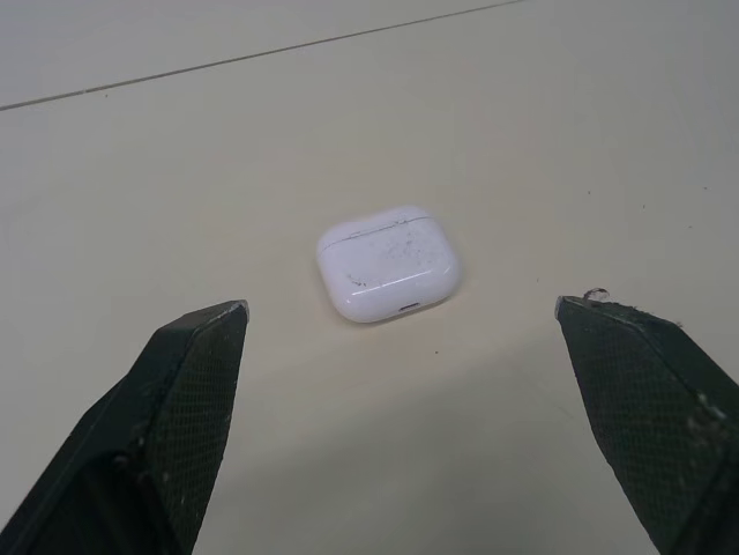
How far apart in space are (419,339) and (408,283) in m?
0.022

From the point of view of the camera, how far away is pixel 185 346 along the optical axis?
71mm

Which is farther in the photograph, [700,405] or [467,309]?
[467,309]

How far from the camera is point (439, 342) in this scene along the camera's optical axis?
16.4cm

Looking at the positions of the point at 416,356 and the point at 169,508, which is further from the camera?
the point at 416,356

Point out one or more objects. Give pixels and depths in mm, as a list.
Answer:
- case (388, 263): 177 mm

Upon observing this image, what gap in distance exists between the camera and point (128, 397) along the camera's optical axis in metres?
0.062

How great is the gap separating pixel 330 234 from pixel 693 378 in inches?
5.58

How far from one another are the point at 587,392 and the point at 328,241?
0.390 feet

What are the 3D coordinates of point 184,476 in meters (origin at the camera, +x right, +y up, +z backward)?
(-0.027, -0.029, -0.065)

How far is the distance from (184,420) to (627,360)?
2.80 inches

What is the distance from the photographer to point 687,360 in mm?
66

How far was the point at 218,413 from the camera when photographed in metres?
0.080

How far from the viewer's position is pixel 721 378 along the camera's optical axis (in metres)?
0.063

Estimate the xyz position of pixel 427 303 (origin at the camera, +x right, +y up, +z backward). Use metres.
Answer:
(0.022, -0.009, -0.174)

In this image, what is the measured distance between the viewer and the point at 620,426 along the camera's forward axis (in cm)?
7.7

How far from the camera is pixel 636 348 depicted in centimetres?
7.2

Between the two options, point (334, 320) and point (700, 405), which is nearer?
point (700, 405)
